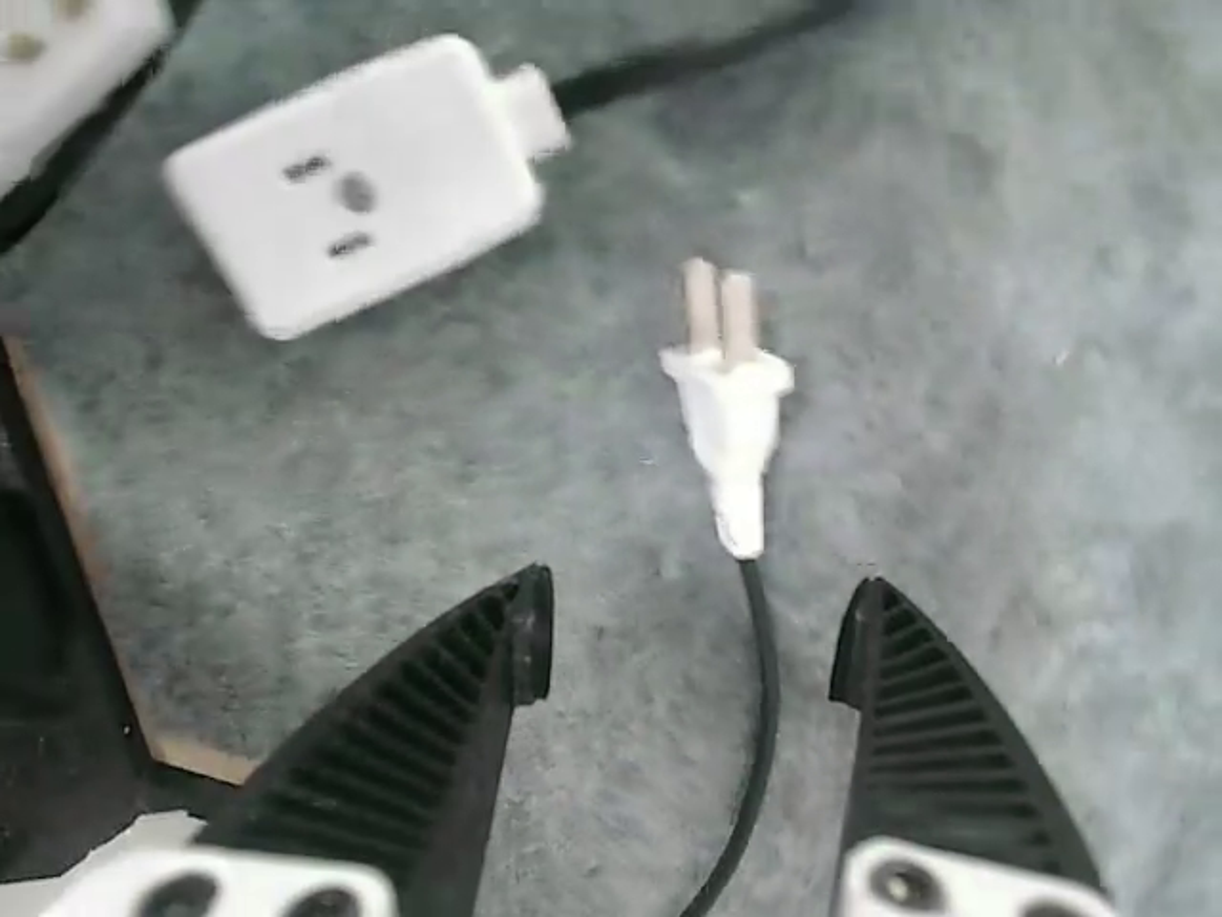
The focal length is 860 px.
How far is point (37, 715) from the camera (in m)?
0.159
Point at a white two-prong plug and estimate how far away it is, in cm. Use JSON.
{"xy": [732, 383], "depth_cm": 14.8}
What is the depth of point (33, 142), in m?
0.130
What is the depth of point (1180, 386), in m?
0.165
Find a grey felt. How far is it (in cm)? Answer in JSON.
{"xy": [965, 191], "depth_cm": 15.1}
